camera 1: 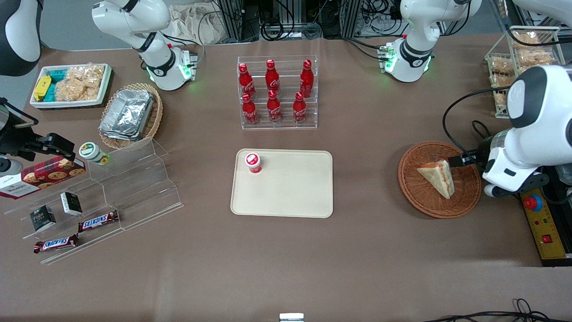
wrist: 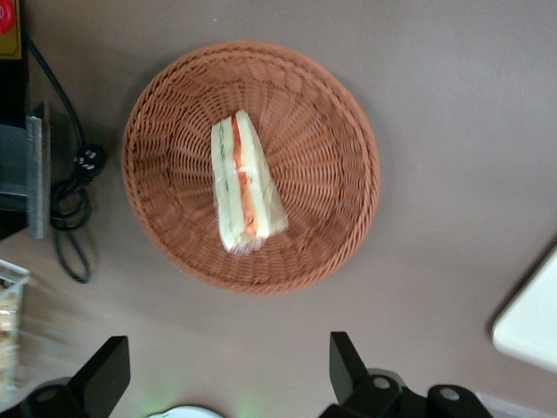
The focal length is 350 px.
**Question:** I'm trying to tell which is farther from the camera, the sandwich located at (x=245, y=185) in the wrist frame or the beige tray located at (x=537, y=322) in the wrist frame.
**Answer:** the beige tray

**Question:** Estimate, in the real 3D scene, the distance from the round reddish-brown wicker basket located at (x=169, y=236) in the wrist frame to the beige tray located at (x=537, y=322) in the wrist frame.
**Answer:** 51 centimetres

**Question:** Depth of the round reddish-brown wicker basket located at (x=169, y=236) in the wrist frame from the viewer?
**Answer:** 44 centimetres

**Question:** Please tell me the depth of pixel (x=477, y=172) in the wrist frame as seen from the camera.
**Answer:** 40 centimetres

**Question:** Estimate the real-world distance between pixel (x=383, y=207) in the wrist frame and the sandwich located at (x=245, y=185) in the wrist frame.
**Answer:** 19 centimetres

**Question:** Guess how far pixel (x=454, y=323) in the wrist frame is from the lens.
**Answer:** 49 centimetres

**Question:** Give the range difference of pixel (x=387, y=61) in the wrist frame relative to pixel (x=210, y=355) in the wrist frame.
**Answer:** -20 centimetres

